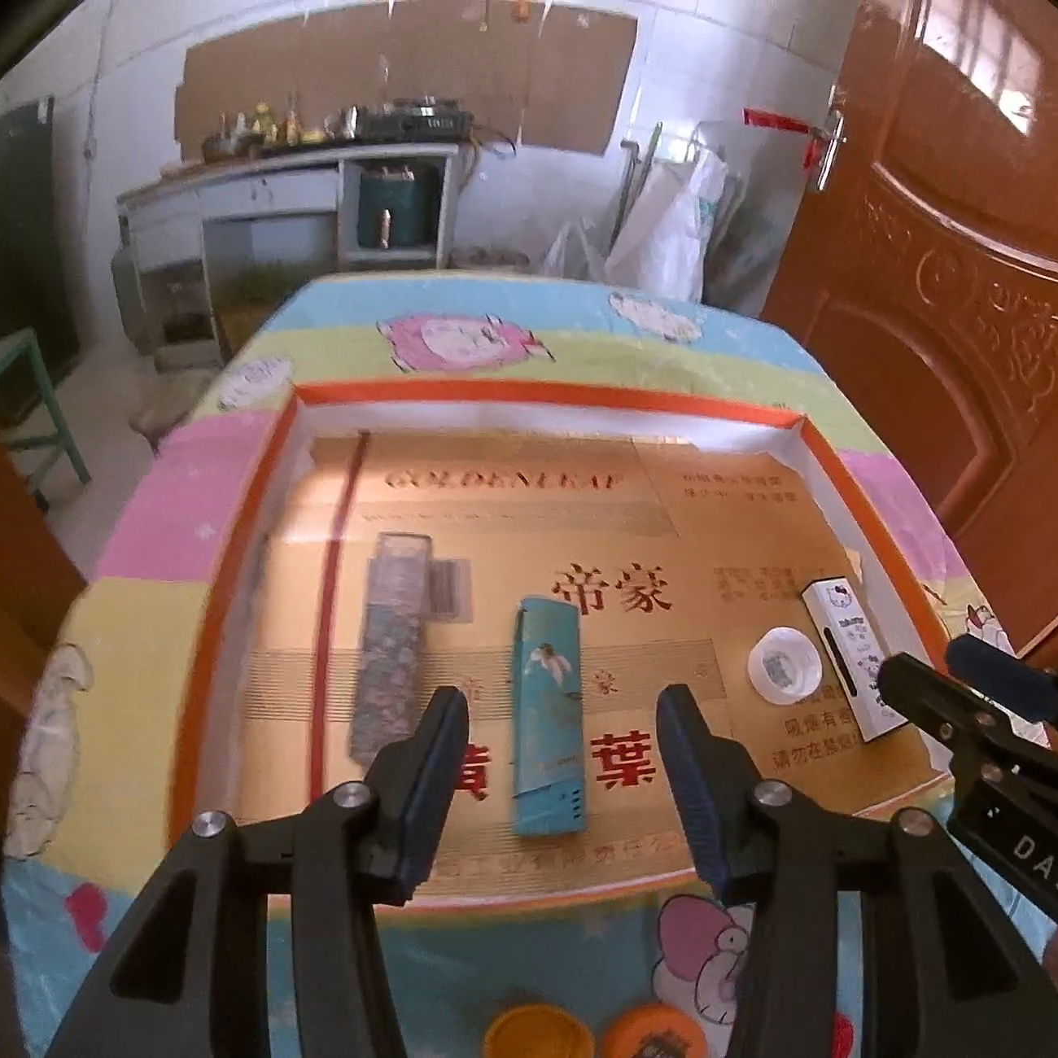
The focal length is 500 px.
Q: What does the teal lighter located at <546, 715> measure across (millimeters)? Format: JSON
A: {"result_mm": 23}
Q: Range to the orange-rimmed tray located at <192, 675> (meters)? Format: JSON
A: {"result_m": 0.120}
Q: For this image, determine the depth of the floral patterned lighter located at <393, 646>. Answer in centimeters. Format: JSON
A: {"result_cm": 14.9}
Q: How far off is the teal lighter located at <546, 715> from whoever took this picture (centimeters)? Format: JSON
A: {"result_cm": 15.2}
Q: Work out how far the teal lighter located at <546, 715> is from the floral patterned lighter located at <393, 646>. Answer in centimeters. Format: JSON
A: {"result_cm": 5.3}
